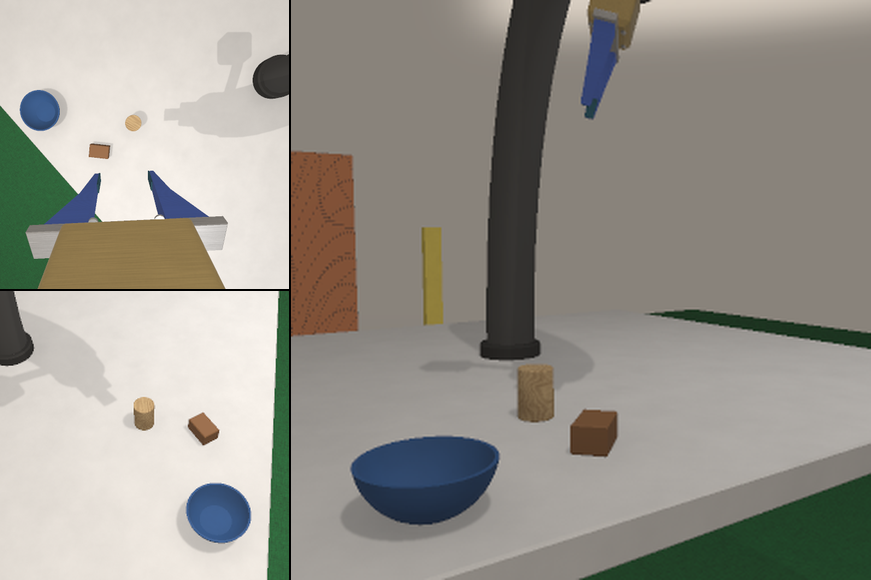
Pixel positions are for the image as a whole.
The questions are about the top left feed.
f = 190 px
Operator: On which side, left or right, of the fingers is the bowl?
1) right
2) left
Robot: 2)
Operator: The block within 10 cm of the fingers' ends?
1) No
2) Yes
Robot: 1)
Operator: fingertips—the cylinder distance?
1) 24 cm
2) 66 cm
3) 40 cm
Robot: 1)
